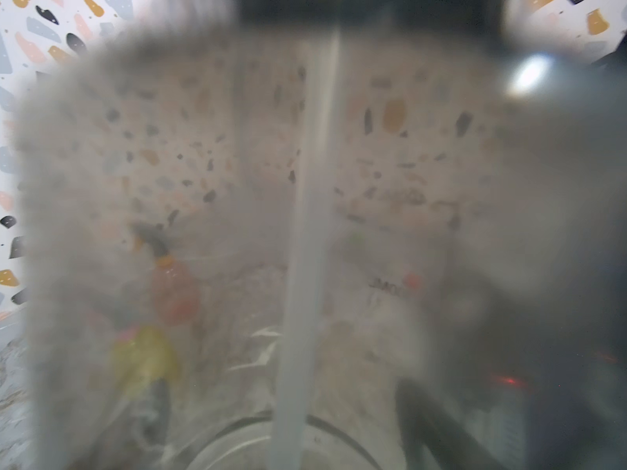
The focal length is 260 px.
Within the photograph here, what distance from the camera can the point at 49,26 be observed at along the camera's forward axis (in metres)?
0.43

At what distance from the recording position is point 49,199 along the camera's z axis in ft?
1.45

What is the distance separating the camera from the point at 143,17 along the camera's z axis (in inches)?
18.00

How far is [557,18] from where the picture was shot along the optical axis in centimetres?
61.8

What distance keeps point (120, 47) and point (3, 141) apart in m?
0.26

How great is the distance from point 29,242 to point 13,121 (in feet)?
0.68

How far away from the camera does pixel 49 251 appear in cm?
44.0

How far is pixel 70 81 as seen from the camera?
1.453ft

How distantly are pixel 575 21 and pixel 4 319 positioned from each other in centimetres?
125.4

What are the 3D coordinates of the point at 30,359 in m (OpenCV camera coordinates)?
(-0.467, 0.192, 0.377)

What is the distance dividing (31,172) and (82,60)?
0.708ft

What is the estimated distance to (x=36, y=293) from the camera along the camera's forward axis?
43.8 cm

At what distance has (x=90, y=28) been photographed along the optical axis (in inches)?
19.05

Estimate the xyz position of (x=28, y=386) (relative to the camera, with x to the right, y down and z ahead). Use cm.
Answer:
(-43.3, 21.5, 34.4)

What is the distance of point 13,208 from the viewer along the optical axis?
0.43 meters

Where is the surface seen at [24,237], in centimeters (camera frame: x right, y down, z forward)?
(-56.4, 0.3, 45.3)
